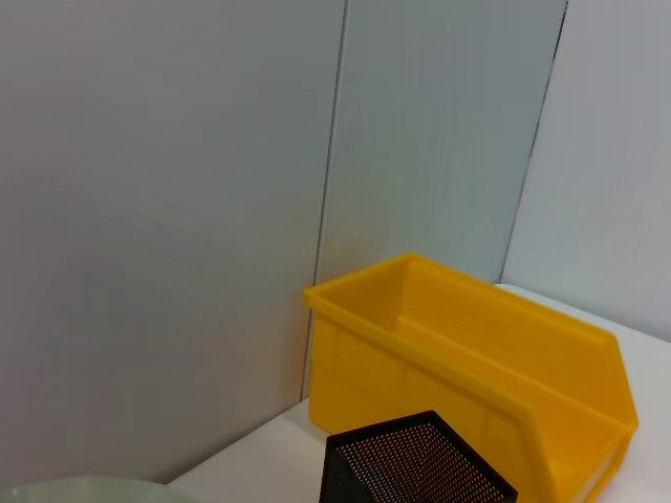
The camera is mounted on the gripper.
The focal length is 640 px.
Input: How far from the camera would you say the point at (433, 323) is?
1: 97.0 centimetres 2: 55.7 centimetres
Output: 2: 55.7 centimetres
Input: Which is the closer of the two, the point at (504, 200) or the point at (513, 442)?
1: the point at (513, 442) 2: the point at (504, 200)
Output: 1: the point at (513, 442)
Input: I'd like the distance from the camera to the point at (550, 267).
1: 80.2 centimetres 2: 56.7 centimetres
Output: 1: 80.2 centimetres
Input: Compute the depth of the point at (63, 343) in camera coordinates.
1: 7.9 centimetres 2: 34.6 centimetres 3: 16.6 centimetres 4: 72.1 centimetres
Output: 2: 34.6 centimetres
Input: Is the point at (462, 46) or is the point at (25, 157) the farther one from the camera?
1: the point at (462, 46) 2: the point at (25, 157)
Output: 1: the point at (462, 46)
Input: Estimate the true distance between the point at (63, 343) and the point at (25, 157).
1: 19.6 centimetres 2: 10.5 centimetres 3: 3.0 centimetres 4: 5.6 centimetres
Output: 2: 10.5 centimetres
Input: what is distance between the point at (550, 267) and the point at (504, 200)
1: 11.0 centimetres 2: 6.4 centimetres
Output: 1: 11.0 centimetres
